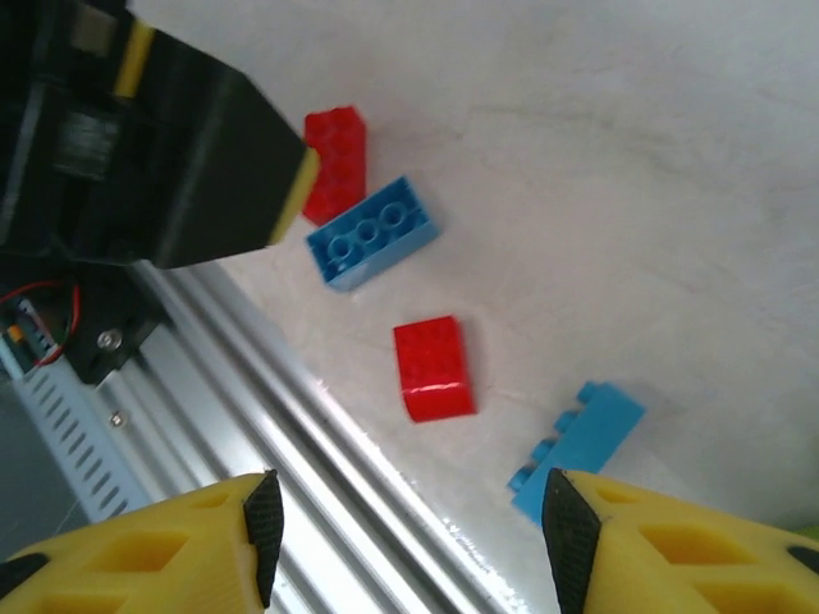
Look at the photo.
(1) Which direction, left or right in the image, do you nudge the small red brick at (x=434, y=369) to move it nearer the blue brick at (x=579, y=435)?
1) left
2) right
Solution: 2)
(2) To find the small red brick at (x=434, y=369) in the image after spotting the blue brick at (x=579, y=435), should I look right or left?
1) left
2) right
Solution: 1)
